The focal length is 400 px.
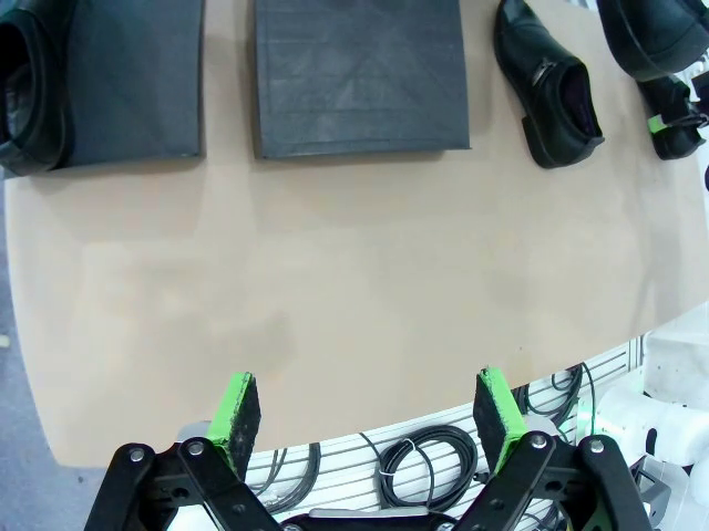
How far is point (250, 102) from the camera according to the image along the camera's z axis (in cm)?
39.9

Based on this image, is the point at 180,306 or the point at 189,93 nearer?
the point at 189,93

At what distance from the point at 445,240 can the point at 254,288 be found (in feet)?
0.727

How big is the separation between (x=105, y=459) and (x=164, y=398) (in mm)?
116

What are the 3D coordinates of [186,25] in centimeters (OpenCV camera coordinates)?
(-15.1, -21.9, 29.3)

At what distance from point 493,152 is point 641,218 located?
12.83 inches

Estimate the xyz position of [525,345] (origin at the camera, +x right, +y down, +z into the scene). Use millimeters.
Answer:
(224, 101, 484)

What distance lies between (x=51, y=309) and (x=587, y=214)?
70.2cm

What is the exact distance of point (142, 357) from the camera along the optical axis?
37.2cm

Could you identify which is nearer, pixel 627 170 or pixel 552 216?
pixel 552 216

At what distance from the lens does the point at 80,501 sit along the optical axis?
1073 millimetres

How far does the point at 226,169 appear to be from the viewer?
395mm

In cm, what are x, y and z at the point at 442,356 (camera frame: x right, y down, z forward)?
(10.4, 10.4, 45.4)

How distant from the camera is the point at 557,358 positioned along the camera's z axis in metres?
0.499

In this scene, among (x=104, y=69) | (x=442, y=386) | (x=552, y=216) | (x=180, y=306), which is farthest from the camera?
(x=552, y=216)

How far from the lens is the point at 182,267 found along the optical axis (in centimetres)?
38.4

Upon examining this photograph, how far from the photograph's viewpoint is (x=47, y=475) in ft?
3.416

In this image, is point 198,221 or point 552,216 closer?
point 198,221

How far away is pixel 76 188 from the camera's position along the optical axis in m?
0.353

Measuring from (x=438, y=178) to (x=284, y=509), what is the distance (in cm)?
52.5

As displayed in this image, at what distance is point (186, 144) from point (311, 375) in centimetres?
26.4

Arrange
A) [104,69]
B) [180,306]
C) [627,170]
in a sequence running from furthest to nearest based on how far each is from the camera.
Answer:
[627,170] > [180,306] > [104,69]

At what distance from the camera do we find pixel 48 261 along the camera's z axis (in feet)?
1.131
